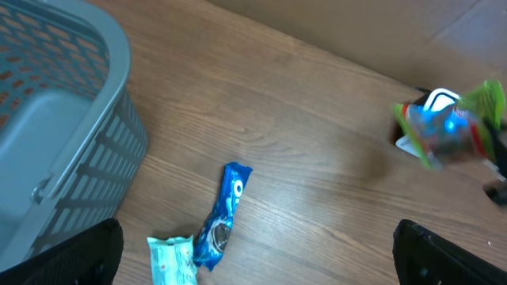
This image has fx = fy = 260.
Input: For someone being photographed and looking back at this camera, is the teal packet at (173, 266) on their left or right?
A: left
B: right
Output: B: right
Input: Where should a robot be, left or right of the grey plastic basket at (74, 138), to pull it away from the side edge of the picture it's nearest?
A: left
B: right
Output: B: right
